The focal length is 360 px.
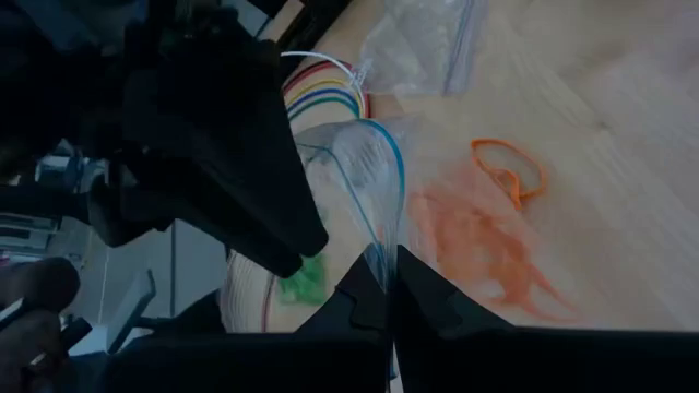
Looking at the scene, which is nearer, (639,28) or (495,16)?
(639,28)

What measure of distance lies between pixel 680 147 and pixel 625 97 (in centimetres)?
5.0

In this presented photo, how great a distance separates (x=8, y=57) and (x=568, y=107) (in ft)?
1.056

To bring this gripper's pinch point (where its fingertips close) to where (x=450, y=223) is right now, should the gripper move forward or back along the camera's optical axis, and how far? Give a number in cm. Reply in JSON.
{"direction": "forward", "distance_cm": 17.6}

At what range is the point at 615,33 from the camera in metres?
0.263

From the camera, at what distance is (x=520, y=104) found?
0.988 ft

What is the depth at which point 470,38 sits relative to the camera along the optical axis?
1.158ft

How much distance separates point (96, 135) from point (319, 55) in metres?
0.433

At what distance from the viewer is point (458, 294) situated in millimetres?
70

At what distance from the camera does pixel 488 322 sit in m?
0.059

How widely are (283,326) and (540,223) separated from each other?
32.6 centimetres

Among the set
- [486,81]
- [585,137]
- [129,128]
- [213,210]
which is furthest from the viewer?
[486,81]

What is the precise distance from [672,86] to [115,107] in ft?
1.041

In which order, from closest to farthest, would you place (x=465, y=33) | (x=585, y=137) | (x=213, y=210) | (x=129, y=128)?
(x=129, y=128)
(x=213, y=210)
(x=585, y=137)
(x=465, y=33)

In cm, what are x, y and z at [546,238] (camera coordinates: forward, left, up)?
(26.1, -14.4, -3.0)

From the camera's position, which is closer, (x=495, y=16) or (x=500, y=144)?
(x=500, y=144)

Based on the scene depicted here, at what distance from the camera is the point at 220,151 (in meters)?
0.124

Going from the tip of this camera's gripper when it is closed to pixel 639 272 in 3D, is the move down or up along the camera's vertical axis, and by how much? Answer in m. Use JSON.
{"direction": "down", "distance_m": 0.028}

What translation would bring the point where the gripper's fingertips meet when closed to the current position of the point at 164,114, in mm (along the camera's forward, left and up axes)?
(7, 73, 46)

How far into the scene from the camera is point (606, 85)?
258mm

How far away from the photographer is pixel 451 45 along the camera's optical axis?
14.38 inches

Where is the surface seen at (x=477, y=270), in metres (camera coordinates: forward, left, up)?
(0.268, -0.095, -0.054)

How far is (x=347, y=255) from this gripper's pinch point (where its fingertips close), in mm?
295

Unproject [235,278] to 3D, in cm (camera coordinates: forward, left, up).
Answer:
(55.6, 18.4, -12.7)

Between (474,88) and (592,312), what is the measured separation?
212mm

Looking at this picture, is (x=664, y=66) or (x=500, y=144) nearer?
(x=664, y=66)

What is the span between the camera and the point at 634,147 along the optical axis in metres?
0.237
